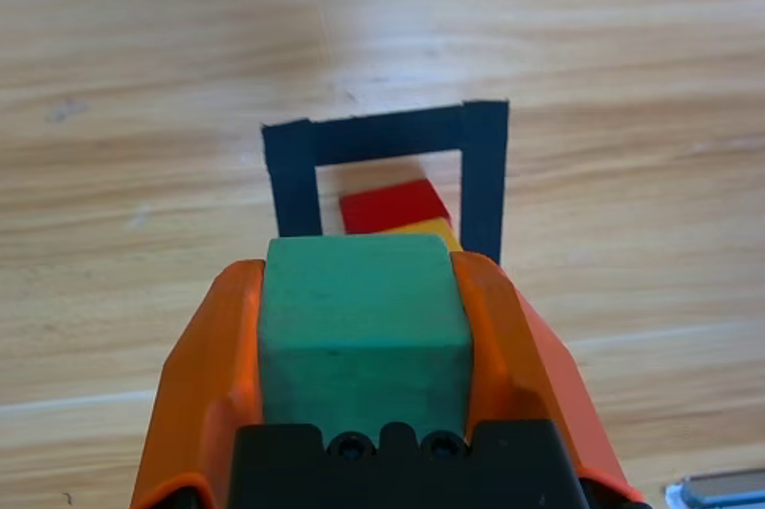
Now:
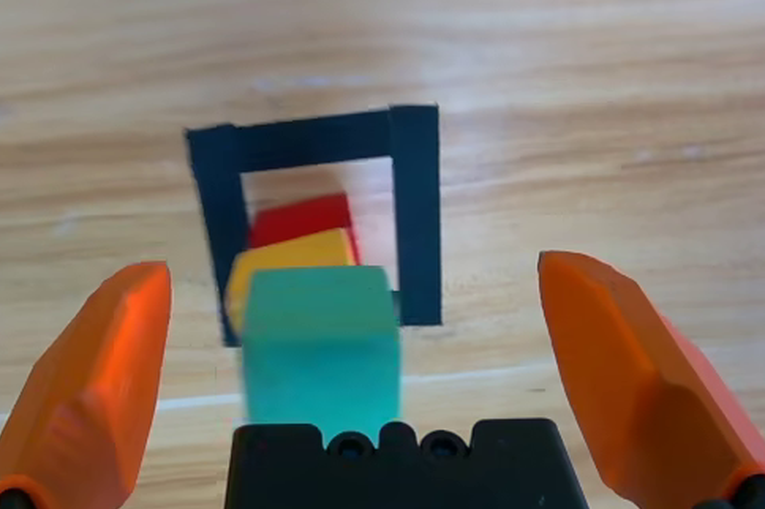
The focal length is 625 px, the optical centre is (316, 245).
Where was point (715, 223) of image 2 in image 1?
[755, 209]
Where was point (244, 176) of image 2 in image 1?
[318, 169]
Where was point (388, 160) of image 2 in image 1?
[457, 153]
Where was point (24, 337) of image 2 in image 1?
[92, 326]
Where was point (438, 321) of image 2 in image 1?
hidden
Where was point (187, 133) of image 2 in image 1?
[263, 129]
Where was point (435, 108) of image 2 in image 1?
[506, 103]
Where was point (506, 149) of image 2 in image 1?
[569, 142]
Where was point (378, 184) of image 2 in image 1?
[445, 176]
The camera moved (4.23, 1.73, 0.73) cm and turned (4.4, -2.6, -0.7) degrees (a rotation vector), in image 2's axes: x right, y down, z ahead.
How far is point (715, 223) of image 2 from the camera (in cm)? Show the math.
Match in image 1: (755, 209)
Lens distortion: small
Corrected for the turn = (755, 209) rotated by (-4.4, 2.6, 0.7) degrees = (798, 262)
Parallax in x = 798 - 715 = 83 px
Pixels from centre = 798 - 316 = 482 px
Depth = (focal length · move right - pixels from centre · move ahead) / parallax = (625 · 4.23 - 482 · 0.73) / 83 = (2643.75 - 351.86) / 83 = 2291.89 / 83 = 27.6 cm
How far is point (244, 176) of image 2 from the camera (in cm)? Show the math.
Match in image 1: (318, 169)
Lens distortion: small
Corrected for the turn = (318, 169) rotated by (-4.4, 2.6, 0.7) degrees = (347, 217)
Parallax in x = 347 - 244 = 103 px
Pixels from centre = 347 - 316 = 31 px
Depth = (focal length · move right - pixels from centre · move ahead) / parallax = (625 · 4.23 - 31 · 0.73) / 103 = (2643.75 - 22.63) / 103 = 2621.12 / 103 = 25.4 cm
